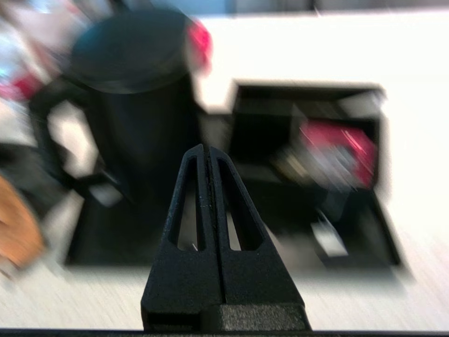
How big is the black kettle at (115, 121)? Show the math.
Physical size ≈ 18.5 cm
Opposite edges: (107, 18), (121, 192)
Size in the image = √((121 − 107)² + (192 − 18)²) = 175 px
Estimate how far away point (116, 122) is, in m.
0.271
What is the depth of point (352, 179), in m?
0.308
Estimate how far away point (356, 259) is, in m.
0.318
